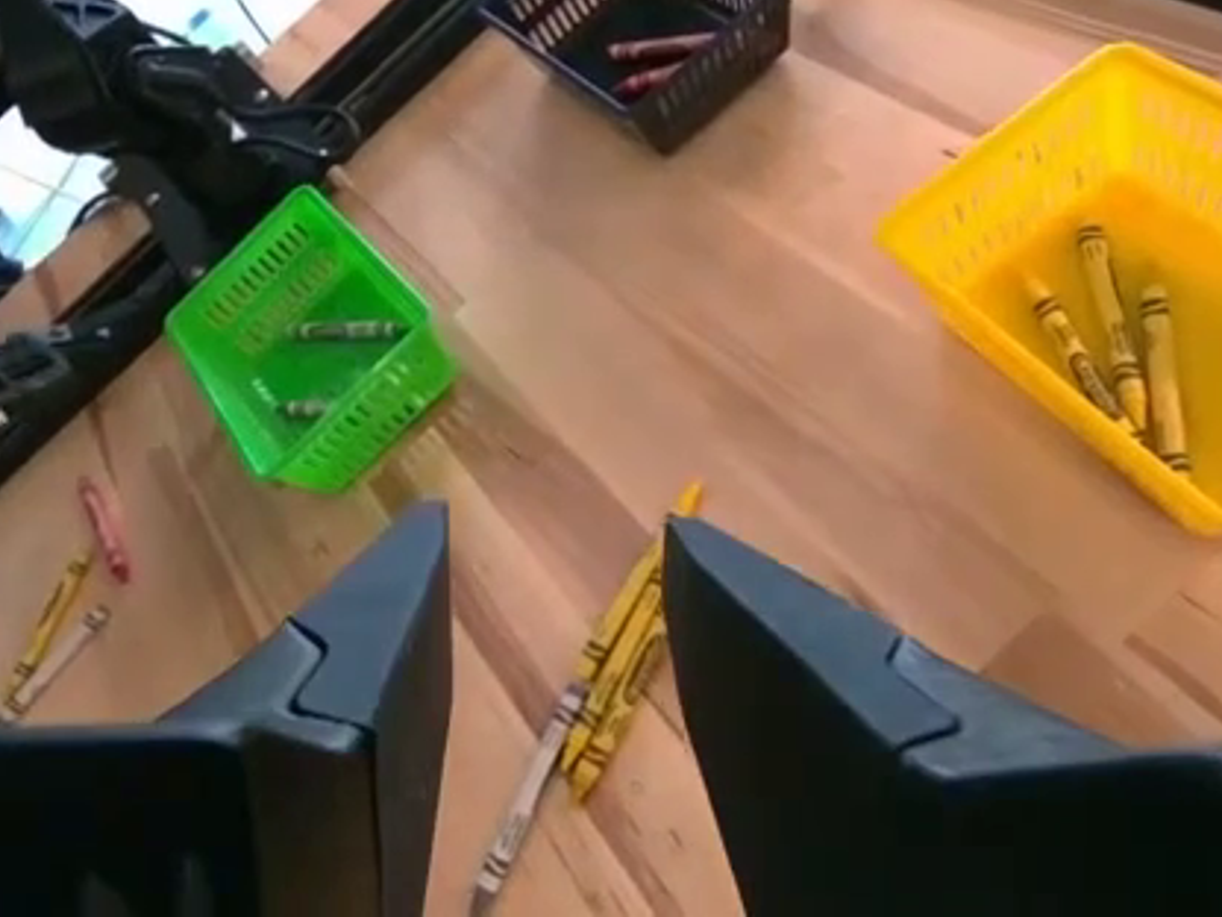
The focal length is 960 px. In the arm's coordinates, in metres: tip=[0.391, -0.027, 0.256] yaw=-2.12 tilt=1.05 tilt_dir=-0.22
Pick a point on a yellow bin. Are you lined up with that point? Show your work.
Yellow bin: pixel (1150, 301)
Spot straight below the gripper: (929, 864)
Offset right in the picture ~ 0.119 m
Offset up in the picture ~ 0.171 m
Picture right, in the arm's axes = (cos(yaw), sin(yaw)) = (cos(-2.12), sin(-2.12)) = (-0.522, -0.853)
Picture up, in the arm's axes = (-sin(yaw), cos(yaw)) = (0.853, -0.522)
Move = offset right * picture right + offset up * picture up = 0.119 * (-0.522, -0.853) + 0.171 * (0.853, -0.522) = (0.084, -0.191) m
New position = tip + move = (0.391, -0.027) + (0.084, -0.191) = (0.475, -0.218) m
Length of the move = sqrt(0.084**2 + (-0.191)**2) = 0.209 m
Lined up (within 0.02 m)? 0.209 >= 0.02, so no
